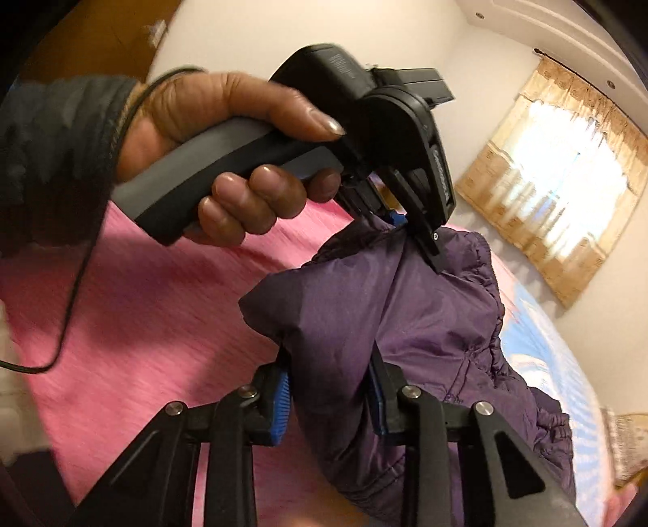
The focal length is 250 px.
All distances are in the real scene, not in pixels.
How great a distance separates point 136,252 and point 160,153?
11.5cm

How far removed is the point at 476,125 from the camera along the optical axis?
1.555 m

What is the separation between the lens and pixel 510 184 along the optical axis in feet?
4.757

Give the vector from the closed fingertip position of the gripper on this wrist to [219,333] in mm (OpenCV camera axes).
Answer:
(-71, -1, 23)

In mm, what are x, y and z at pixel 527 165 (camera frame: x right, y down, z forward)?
(1548, -868, 1316)

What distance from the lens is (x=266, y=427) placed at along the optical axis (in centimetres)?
6.4

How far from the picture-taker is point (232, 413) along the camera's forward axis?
0.066m

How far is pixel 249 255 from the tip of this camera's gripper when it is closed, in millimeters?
127

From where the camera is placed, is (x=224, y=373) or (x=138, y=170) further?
(x=224, y=373)

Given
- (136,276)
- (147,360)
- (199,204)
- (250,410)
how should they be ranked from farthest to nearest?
(136,276), (147,360), (199,204), (250,410)

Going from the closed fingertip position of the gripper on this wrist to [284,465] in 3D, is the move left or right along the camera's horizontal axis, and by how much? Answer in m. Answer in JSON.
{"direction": "left", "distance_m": 0.024}

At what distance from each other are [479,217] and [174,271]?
2124 millimetres

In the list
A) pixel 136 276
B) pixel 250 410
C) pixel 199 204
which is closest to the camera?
pixel 250 410

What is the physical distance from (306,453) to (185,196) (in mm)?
145

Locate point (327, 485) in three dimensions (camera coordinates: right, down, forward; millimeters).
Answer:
(1, 119, 108)

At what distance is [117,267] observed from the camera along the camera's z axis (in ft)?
0.456

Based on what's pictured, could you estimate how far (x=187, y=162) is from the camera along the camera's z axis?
8.3cm

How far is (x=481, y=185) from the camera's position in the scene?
162.2 centimetres

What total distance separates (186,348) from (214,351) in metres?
0.018

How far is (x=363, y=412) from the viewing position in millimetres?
98

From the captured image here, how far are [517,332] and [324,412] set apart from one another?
2.007 feet

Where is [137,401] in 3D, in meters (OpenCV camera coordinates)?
(-0.100, 0.065, 0.094)

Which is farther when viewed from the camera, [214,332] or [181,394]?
[214,332]

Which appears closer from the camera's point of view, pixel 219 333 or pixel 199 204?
pixel 199 204

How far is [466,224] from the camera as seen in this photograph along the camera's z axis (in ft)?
5.962

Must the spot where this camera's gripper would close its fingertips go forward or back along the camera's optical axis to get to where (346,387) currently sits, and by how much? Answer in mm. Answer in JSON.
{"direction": "back", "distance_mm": 36}

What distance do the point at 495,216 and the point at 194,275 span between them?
205.5 cm
